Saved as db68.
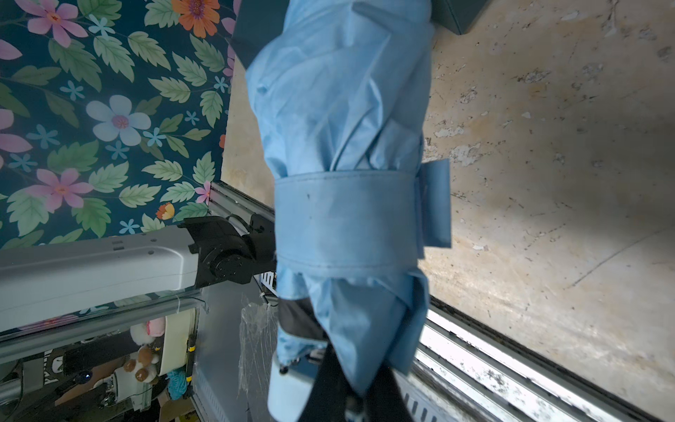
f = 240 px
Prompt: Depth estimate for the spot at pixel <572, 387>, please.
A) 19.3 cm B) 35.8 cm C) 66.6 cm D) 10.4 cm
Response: A

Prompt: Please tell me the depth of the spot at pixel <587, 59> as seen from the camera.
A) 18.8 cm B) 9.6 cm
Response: A

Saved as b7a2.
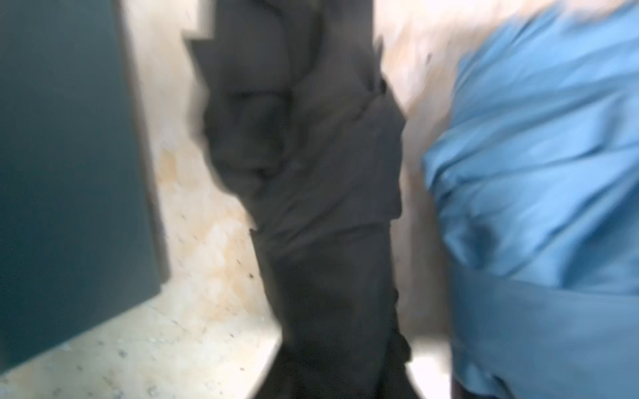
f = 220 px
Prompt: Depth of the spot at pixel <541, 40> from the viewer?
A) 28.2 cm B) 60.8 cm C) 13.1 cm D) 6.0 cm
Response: D

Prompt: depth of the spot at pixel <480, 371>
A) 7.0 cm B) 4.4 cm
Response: A

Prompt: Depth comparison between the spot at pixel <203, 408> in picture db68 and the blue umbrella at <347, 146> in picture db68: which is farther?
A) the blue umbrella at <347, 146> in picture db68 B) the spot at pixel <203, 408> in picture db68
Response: B

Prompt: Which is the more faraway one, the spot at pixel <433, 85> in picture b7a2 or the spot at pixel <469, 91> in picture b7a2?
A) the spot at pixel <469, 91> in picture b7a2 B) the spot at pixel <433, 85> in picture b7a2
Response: B

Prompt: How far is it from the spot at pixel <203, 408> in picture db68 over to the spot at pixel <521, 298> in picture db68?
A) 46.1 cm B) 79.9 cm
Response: B

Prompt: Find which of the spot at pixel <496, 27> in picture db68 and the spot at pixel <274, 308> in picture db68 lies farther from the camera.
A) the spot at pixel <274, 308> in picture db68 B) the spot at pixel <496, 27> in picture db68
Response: A

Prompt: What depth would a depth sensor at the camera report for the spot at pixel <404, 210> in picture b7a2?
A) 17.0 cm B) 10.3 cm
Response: B

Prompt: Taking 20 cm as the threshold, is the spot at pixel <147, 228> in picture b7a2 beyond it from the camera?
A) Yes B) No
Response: B

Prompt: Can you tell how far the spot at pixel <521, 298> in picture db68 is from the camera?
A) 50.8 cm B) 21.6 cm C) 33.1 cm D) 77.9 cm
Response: B

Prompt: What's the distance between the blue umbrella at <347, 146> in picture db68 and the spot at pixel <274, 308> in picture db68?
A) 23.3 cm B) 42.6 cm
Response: B

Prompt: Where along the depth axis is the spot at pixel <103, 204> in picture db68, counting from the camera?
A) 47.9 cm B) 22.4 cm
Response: A

